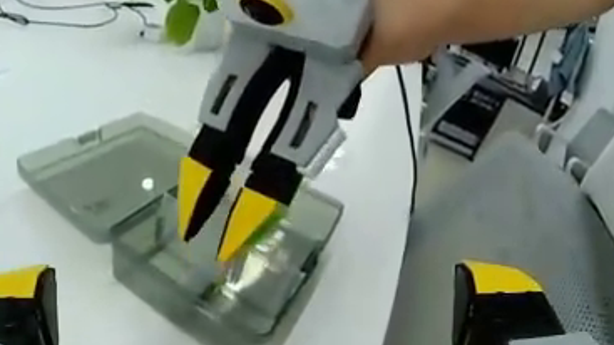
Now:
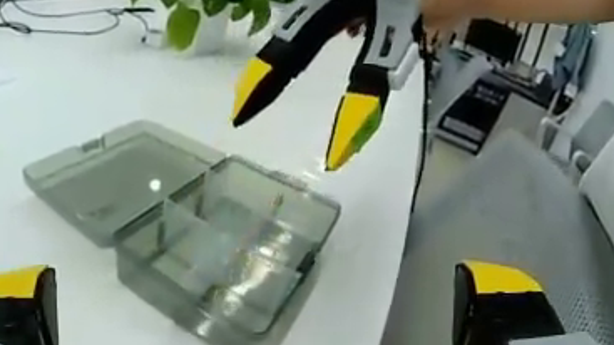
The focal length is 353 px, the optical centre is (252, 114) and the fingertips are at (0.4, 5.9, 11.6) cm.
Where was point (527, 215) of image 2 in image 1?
[523, 219]
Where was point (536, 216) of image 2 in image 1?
[532, 220]
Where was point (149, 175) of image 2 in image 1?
[143, 173]
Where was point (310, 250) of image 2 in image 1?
[313, 249]
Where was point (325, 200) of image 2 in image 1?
[327, 198]
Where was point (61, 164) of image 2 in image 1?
[56, 156]
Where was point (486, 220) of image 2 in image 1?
[482, 224]
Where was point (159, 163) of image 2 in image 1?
[157, 157]
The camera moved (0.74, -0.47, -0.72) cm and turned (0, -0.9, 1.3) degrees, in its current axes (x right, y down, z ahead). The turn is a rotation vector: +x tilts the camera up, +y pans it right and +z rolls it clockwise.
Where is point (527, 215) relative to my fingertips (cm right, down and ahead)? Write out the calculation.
Match in image 1: (523, 219)
Lens distortion: too large to triangulate
Depth by eye ~ 22.6 cm
Right of the camera ~ 23.7 cm
Down from the camera ~ 8.7 cm
Offset = (right, down, depth) - fingertips = (23.7, 8.7, 22.6) - (0.4, 5.9, 11.6) = (23.3, 2.8, 11.0) cm
Between the fingers? no
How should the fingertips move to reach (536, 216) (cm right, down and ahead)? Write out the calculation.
Match in image 1: (532, 220)
Lens distortion: too large to triangulate
Depth by eye ~ 21.6 cm
Right of the camera ~ 23.9 cm
Down from the camera ~ 8.6 cm
Offset = (right, down, depth) - fingertips = (23.9, 8.6, 21.6) - (0.4, 5.9, 11.6) = (23.5, 2.7, 10.0) cm
Between the fingers? no
